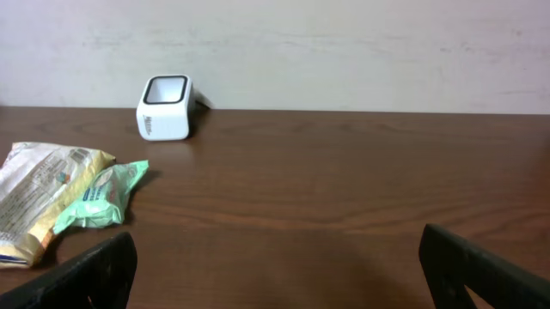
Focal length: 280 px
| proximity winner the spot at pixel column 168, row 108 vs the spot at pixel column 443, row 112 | the spot at pixel column 168, row 108 |
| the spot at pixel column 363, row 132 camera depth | 0.509 m |
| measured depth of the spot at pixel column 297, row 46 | 0.538 m |
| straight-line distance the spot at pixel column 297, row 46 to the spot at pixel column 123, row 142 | 0.369 m |
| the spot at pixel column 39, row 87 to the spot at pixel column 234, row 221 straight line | 0.615 m |
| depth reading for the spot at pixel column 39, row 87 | 0.628 m |
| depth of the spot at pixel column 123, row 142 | 0.496 m |
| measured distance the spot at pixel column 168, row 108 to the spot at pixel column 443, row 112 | 0.544 m |
